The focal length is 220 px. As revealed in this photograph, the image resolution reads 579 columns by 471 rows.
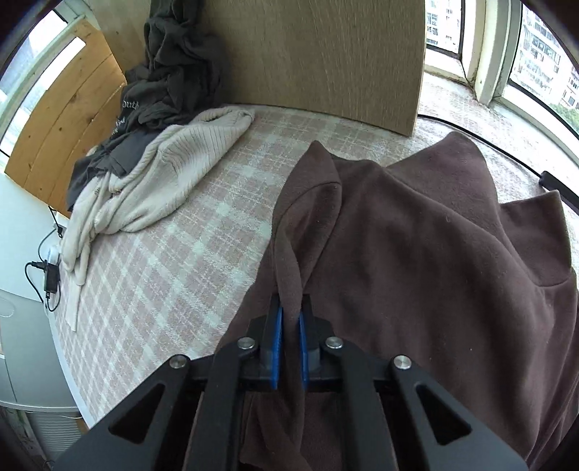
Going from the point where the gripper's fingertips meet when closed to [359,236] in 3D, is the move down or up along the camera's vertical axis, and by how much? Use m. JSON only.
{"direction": "up", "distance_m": 0.041}

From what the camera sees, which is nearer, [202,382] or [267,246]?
[202,382]

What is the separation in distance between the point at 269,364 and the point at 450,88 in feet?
1.006

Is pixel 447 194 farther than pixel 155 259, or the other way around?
pixel 155 259

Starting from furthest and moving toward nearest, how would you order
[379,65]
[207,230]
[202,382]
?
[207,230], [379,65], [202,382]

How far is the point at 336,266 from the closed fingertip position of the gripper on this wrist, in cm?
3.7

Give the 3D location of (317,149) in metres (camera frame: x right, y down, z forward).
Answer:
(0.020, -0.070, 0.154)

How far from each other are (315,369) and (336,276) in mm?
77

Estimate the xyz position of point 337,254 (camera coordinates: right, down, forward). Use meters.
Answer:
(0.030, 0.007, 0.141)

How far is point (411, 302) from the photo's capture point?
0.406 feet

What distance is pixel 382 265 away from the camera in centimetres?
13.3

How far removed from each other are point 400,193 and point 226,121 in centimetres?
17.6

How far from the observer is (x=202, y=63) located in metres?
0.161

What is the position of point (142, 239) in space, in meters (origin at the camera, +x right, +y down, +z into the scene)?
(-0.166, -0.005, 0.209)

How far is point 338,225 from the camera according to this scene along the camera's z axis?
14.5cm

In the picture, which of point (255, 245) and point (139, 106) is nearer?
point (255, 245)

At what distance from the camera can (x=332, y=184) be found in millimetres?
142

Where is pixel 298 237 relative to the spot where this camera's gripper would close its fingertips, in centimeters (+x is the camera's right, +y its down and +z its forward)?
(0.4, -4.0, 1.0)

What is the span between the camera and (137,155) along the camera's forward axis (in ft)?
0.650

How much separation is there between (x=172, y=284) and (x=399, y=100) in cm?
24.4

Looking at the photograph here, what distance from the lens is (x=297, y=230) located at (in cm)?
13.9

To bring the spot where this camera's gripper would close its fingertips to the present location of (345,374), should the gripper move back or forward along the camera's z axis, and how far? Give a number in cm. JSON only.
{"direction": "back", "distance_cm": 6.9}

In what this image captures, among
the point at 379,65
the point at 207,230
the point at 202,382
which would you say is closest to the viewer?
the point at 202,382

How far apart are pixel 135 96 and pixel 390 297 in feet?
1.237

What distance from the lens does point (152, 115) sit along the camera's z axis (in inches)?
7.73

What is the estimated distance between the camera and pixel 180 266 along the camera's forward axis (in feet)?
0.595

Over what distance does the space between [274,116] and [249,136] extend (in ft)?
0.110
